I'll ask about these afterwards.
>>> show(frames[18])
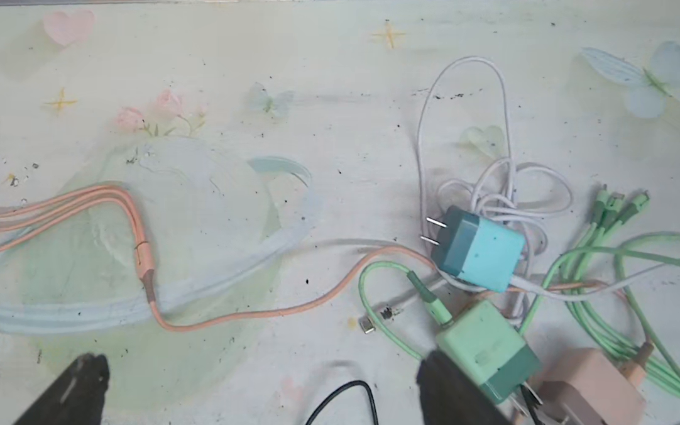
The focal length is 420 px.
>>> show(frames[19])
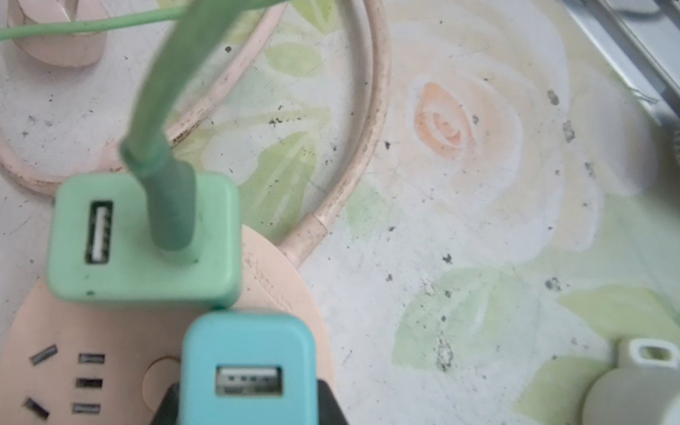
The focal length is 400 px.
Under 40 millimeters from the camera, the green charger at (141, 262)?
No
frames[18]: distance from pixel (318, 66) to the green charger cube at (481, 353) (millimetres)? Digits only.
259
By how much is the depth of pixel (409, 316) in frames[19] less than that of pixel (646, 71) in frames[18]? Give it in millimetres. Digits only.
295
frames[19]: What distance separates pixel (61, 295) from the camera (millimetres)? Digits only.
68
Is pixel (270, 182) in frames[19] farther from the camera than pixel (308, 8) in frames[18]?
No
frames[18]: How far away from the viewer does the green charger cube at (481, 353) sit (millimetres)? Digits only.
301
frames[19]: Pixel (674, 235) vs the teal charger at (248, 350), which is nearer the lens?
teal charger at (248, 350)
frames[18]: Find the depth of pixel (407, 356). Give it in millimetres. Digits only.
323
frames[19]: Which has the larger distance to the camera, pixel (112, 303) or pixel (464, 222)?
pixel (464, 222)
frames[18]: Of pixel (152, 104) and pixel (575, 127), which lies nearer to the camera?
pixel (152, 104)
